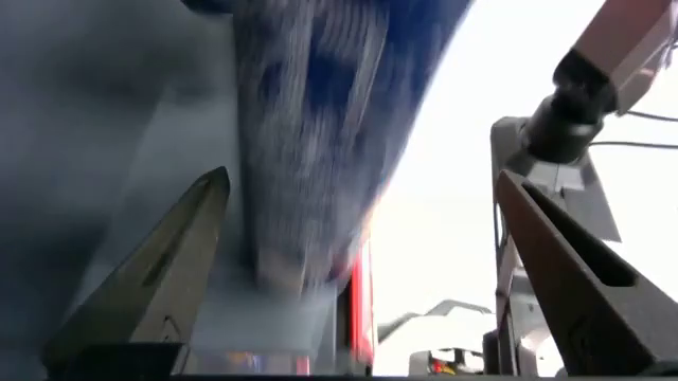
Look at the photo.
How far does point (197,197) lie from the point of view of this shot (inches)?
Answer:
4.2 in
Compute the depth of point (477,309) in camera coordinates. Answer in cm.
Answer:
102.8 cm
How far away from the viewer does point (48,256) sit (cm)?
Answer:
19.0 cm
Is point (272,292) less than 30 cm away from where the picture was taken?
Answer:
yes
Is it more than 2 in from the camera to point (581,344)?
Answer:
yes
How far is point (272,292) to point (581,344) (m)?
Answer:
0.147 m
